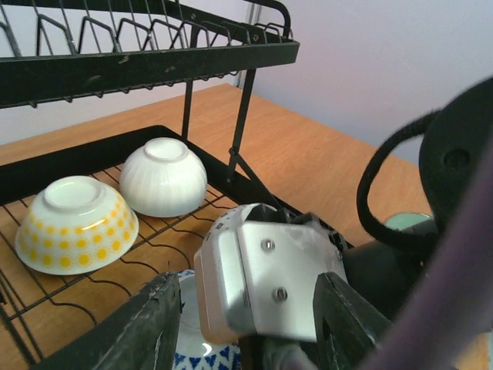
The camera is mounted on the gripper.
Query: Can the hand, opened 5.1 centimetres, get around the white bowl near x=163, y=177? Write 1 for yes and 0 for no.
Result: 0
Query: Compare the yellow-dotted bowl near x=75, y=223 with the white bowl near x=163, y=177: which one is closer to the camera?
Result: yellow-dotted bowl
Query: What's the distance from my viewpoint to the rack? [centimeters] Digits only.
Result: 16.8
Query: Compute the norm of the vector from the yellow-dotted bowl near x=75, y=223 to the blue-patterned bowl near x=199, y=358. [centimeters] Digits only.
Result: 17.1
